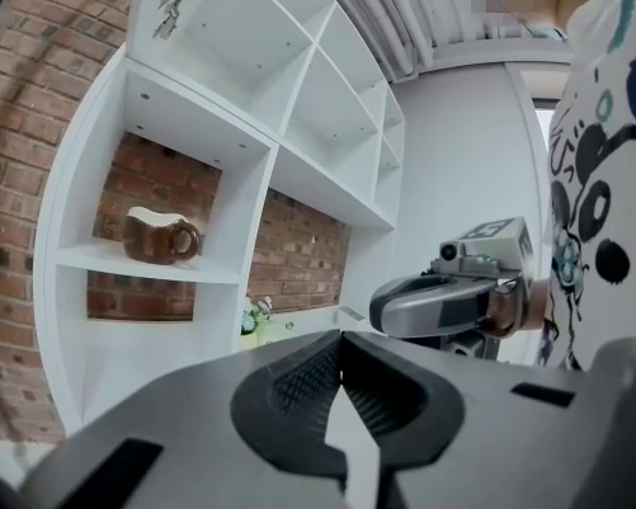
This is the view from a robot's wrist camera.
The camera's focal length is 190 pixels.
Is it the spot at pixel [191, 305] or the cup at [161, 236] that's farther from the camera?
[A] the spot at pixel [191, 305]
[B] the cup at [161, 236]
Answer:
[A]
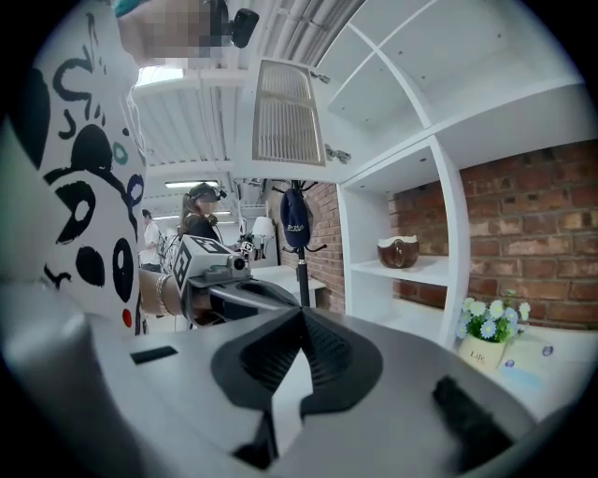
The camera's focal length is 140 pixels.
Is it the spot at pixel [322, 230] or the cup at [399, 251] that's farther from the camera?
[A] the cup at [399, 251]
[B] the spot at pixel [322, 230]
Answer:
[B]
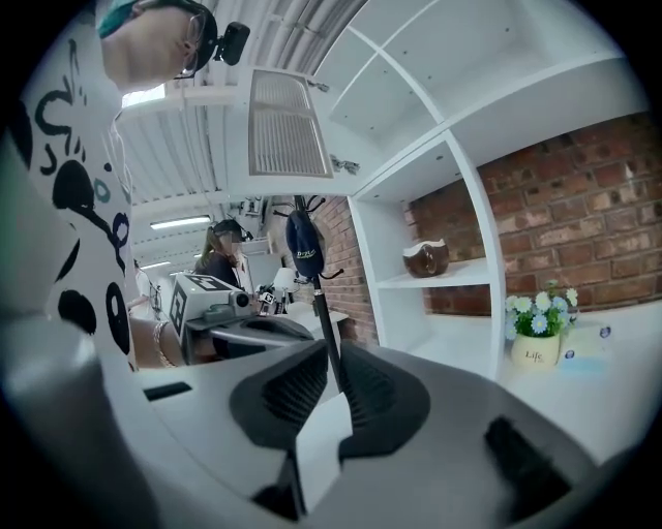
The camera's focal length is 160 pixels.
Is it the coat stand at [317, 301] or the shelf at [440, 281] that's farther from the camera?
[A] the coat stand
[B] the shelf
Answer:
[A]
